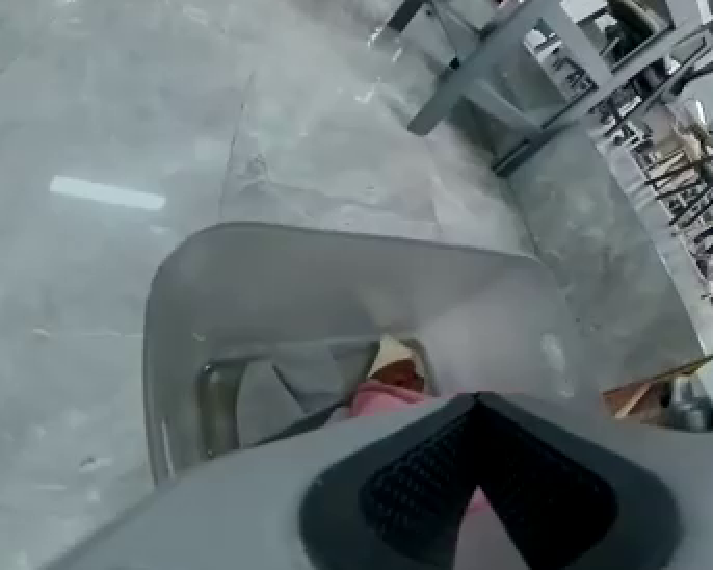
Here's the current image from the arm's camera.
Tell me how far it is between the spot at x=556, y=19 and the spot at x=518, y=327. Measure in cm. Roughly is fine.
~67 centimetres
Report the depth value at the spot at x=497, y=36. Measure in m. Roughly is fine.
~0.49 metres
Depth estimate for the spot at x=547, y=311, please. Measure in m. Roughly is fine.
~0.32 metres
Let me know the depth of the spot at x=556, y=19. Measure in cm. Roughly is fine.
~43 centimetres
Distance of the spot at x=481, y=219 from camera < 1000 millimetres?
yes
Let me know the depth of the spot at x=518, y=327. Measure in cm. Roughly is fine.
~35 centimetres
